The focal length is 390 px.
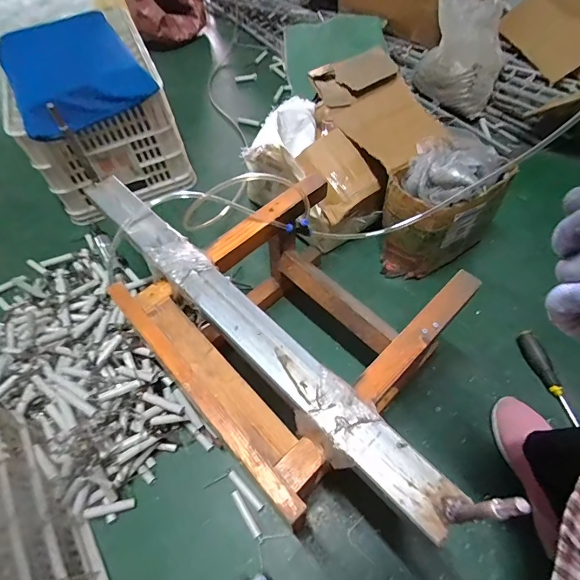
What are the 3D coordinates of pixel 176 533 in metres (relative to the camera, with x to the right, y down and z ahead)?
(-0.186, 0.400, 0.650)

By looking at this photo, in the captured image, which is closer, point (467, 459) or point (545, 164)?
point (467, 459)

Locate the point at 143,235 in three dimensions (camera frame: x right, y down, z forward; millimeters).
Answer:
(-224, -84, 596)

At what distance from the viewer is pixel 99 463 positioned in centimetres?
64.4

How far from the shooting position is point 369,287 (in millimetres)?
902

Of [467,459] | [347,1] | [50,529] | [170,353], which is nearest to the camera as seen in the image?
[170,353]

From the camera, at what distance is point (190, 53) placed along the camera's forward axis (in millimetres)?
1543

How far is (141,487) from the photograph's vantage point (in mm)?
684

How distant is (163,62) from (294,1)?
56.0 cm

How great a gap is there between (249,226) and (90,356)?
1.345 feet

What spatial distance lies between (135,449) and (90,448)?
2.77 inches

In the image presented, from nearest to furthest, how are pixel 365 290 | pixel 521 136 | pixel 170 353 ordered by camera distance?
pixel 170 353
pixel 365 290
pixel 521 136

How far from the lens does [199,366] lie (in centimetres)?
52.0

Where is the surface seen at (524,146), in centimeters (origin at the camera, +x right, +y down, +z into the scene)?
(63.5, -38.9, 105.8)

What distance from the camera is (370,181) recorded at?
83.4 centimetres

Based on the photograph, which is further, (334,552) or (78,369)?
(78,369)

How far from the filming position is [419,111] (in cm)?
84.3

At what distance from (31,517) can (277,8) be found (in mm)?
1720

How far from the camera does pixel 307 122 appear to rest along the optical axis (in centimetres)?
92.5

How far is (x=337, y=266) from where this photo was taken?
3.043 feet

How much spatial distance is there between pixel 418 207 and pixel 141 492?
2.333ft

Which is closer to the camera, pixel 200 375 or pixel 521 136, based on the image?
pixel 200 375

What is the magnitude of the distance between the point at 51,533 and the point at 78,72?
903mm
